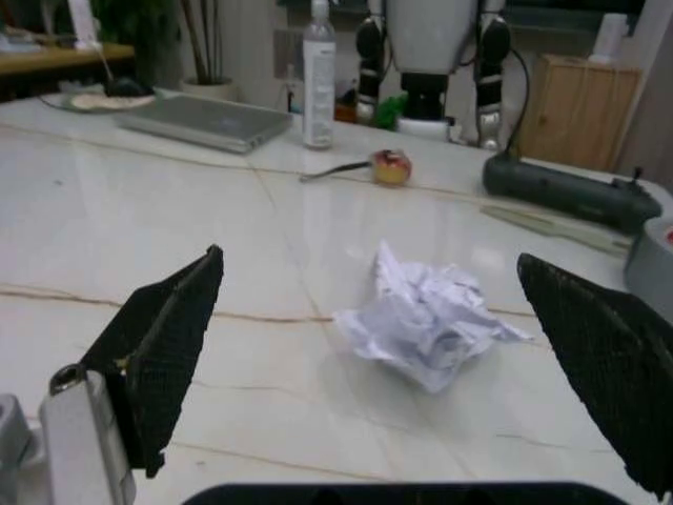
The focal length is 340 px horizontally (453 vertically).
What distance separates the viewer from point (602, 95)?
64.07 inches

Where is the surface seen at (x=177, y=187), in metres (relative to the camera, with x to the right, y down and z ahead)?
(-0.224, -0.068, 0.479)

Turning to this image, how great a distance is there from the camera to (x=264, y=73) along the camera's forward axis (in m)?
2.557

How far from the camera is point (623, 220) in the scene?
434 mm

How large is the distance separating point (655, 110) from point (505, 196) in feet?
5.058

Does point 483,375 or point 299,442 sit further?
point 483,375

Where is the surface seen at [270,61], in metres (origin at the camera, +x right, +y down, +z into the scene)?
(-0.476, -1.055, 2.506)

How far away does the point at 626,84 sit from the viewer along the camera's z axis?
5.214ft

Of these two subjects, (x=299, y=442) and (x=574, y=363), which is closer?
(x=574, y=363)

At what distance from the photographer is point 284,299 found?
321 mm

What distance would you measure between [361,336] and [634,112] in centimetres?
207.8

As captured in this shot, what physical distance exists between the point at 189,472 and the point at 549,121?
202.4 cm

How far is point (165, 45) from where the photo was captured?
2.767 meters

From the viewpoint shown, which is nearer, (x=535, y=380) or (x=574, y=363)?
(x=574, y=363)

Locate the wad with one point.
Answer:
[427,321]

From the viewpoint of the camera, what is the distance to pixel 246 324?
294mm

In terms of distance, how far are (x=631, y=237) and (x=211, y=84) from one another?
258.6cm

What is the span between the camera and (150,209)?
0.431 m
